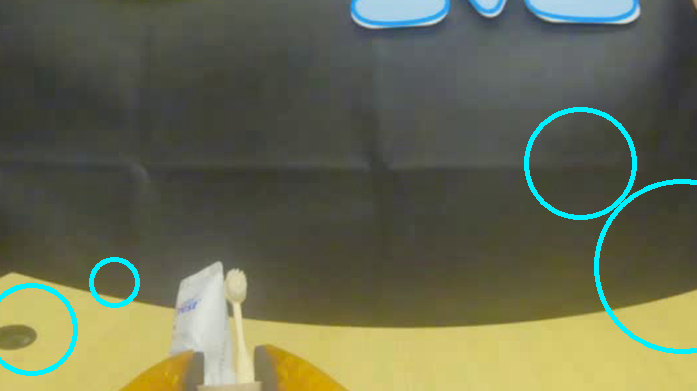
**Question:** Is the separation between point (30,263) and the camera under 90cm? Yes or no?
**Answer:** Yes.

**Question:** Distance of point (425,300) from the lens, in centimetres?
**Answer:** 47.0cm.

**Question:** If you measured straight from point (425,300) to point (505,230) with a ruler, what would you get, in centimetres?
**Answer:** 12.2cm.

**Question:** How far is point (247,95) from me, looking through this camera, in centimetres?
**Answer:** 44.1cm.

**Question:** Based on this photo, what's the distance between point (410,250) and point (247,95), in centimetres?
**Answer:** 26.2cm.

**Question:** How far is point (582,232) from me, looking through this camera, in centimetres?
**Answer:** 43.5cm.

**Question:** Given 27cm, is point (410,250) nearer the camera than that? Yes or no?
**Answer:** No.

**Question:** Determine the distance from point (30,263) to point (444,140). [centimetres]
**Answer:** 59.9cm.

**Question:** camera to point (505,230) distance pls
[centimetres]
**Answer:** 44.5cm.

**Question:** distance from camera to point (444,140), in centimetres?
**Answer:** 43.4cm.

